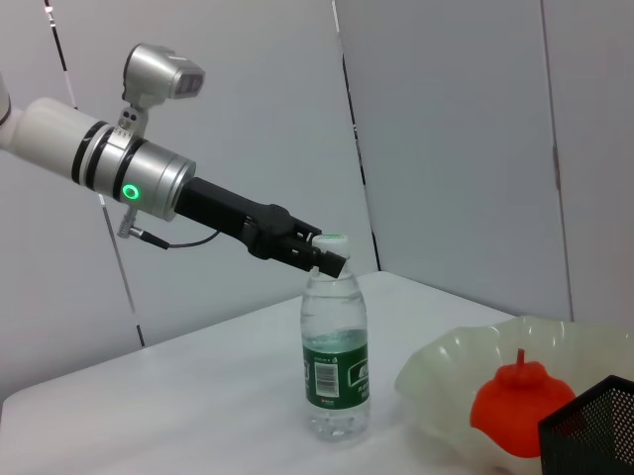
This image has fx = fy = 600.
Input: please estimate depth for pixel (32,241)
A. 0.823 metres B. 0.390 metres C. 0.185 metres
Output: A.
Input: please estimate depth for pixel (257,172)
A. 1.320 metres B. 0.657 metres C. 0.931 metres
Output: C.
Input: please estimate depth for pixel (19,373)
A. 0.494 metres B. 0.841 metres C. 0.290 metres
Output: B.
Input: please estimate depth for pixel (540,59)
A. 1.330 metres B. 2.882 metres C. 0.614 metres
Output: C.
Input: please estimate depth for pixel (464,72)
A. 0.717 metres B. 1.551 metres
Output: A.
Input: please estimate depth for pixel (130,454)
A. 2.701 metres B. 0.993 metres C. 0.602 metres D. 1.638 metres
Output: C.
